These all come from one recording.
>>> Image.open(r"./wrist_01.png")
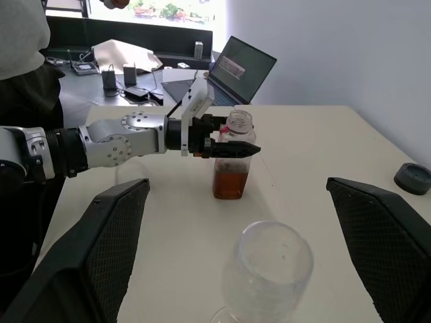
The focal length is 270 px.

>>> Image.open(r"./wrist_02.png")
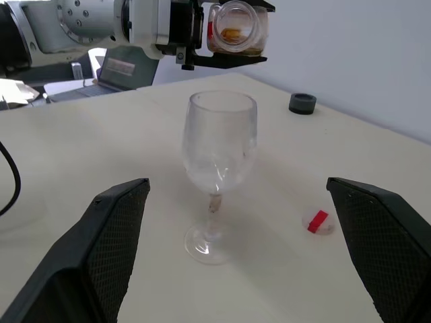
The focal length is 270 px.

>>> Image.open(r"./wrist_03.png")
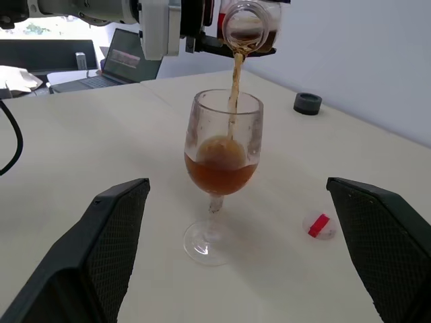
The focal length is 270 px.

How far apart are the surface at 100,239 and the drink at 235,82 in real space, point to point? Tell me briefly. ~8.4 inches
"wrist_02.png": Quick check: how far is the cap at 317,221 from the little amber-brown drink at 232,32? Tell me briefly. About 9.4 inches.
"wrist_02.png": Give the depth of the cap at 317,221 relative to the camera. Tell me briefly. It's roughly 12.9 inches from the lens.
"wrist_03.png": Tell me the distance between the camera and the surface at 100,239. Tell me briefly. 2.5 inches or so.
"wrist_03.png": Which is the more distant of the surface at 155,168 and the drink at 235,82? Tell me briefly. I think the surface at 155,168.
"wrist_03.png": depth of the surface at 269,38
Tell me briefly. 8.8 inches, roughly.
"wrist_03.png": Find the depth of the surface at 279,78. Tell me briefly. About 32.1 inches from the camera.
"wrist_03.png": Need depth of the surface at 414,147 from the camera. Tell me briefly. 21.1 inches from the camera.
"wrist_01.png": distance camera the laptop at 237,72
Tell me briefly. It's roughly 45.1 inches from the lens.
